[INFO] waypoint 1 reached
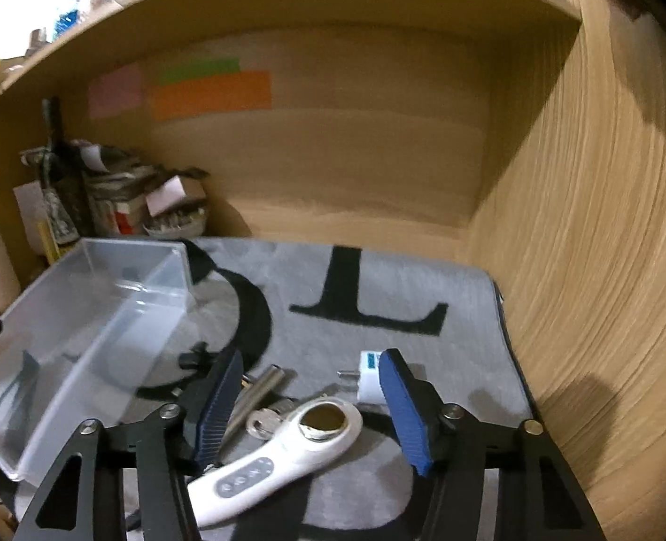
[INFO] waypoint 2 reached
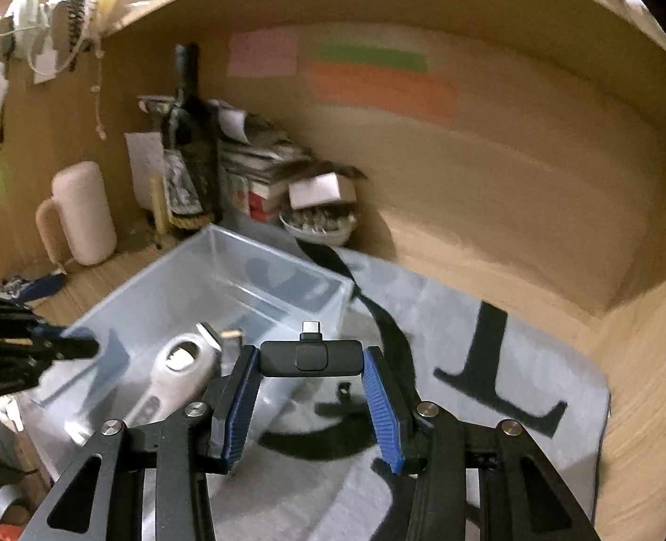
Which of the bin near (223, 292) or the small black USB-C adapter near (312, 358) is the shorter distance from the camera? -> It looks like the small black USB-C adapter is nearer.
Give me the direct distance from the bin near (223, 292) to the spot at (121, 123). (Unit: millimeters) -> Looks like 347 millimetres.
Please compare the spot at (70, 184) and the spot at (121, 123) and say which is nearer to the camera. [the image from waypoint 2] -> The spot at (70, 184) is nearer the lens.
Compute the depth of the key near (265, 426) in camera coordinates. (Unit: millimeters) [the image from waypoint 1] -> I'd say 187 millimetres.
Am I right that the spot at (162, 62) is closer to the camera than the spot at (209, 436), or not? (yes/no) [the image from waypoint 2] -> no
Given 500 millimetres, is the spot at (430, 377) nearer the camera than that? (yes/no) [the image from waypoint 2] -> yes
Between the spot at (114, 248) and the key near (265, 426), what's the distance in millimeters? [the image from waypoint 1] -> It's about 254 millimetres.
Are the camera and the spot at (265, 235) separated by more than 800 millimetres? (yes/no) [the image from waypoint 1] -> no
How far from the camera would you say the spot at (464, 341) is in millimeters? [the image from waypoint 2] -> That's 298 millimetres.
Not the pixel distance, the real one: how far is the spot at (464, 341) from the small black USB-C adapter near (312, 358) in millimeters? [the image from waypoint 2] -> It comes to 240 millimetres.
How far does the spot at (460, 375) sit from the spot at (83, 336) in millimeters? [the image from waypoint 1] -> roughly 397 millimetres
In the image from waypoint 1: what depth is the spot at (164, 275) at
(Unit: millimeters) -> 232 millimetres or so.
